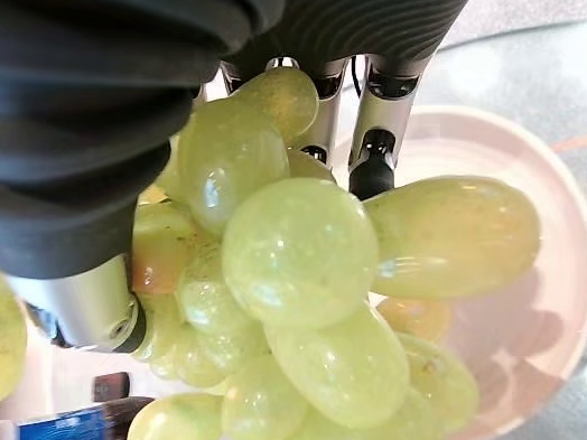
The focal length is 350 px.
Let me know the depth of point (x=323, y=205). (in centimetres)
About 7 centimetres from the camera.
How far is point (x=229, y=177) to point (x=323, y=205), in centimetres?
Best guess: 2 centimetres.
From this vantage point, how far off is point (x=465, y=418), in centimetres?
I'd estimate 9 centimetres.
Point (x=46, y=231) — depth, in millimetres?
It's about 50 millimetres away.
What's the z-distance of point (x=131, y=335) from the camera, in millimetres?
80 millimetres, roughly.
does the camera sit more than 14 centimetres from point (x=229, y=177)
No
